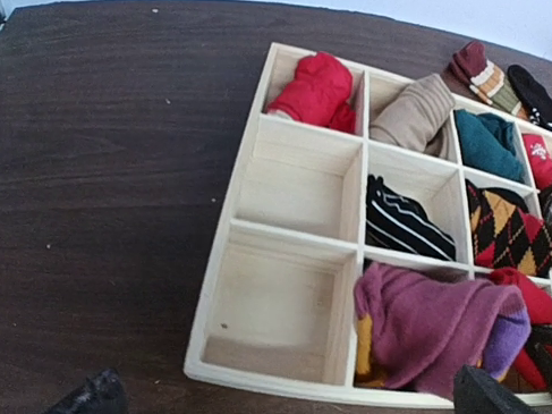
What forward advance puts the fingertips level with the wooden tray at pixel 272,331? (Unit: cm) 11.8 cm
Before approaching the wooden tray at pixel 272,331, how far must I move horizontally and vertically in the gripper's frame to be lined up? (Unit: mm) left: 12 mm, down: 94 mm
